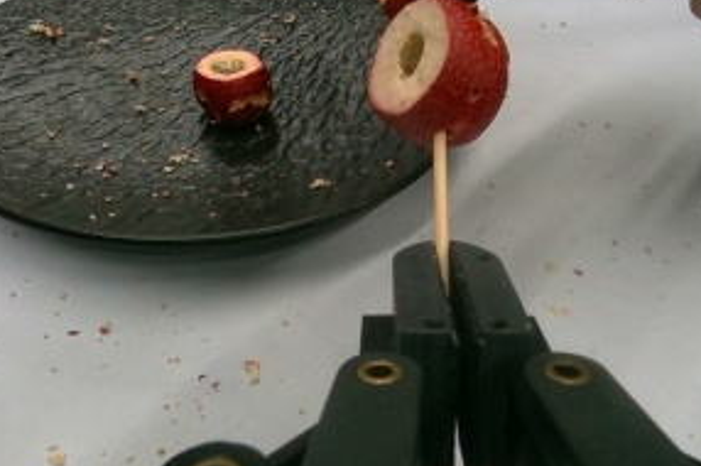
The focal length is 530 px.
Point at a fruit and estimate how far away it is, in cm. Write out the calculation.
Location: (229, 74)
Endpoints: (194, 87), (270, 87)
Size in pixels = 270 - 194 = 76 px
Physical size ≈ 2.8 cm
Depth = focal length · physical size / size in pixels = 530 · 2.8 / 76 = 19.5 cm
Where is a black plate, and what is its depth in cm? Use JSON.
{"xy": [79, 145], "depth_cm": 19.0}
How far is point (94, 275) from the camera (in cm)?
16.9
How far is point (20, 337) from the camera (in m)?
0.152
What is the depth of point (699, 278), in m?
0.194
